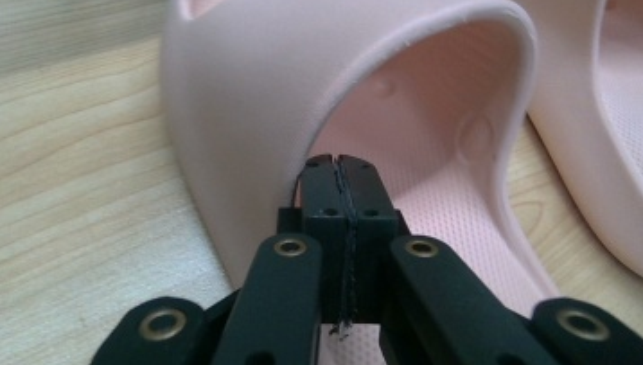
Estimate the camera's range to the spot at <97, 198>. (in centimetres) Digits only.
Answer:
13.7
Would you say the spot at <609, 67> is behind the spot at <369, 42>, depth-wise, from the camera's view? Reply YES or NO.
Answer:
YES.
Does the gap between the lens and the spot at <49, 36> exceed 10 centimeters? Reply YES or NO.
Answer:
YES.
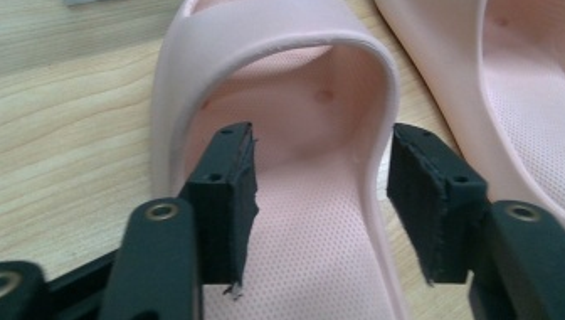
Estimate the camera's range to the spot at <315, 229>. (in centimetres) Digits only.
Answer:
15.2
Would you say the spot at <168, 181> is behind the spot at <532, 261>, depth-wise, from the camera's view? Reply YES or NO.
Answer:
YES.
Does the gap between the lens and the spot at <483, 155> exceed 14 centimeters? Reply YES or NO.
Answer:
YES.
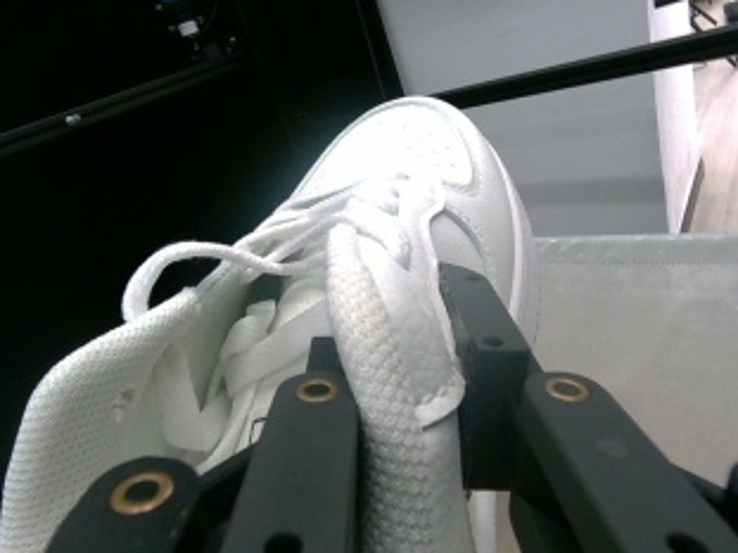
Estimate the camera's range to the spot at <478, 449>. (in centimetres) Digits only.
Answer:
7.7
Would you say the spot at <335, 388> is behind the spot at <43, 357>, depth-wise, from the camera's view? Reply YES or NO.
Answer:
NO.
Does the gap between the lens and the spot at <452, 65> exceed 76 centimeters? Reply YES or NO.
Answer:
YES.
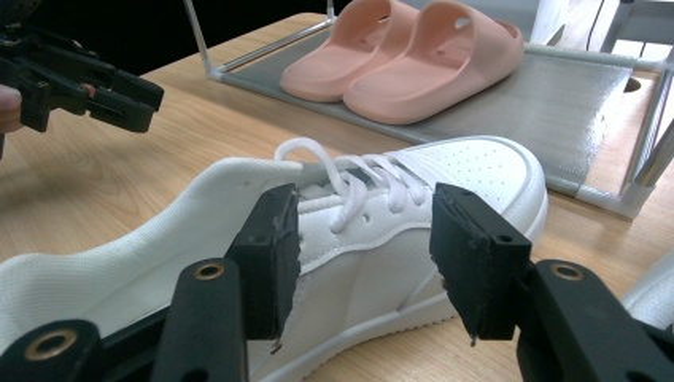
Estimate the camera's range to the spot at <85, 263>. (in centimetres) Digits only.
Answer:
14.1
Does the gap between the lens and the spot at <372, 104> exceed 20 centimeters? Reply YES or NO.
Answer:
YES.
